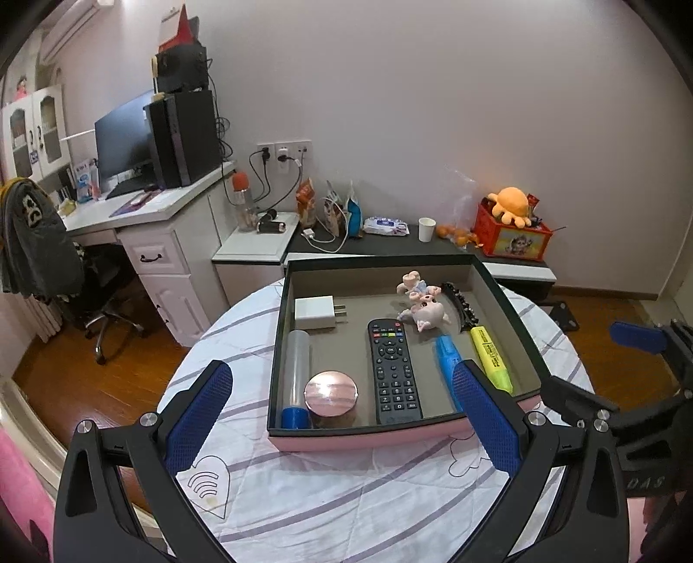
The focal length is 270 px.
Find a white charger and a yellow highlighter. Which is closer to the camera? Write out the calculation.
White charger: pixel (311, 311), depth ≈ 32.8 cm
Yellow highlighter: pixel (487, 351), depth ≈ 28.0 cm
Depths: 28.0 < 32.8
Closer to the camera: yellow highlighter
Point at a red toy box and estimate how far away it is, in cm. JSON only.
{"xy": [506, 241], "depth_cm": 95.7}
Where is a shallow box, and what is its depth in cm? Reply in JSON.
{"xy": [362, 284], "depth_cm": 37.8}
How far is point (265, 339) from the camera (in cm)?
32.3
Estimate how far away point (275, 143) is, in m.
1.029
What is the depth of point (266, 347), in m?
0.315
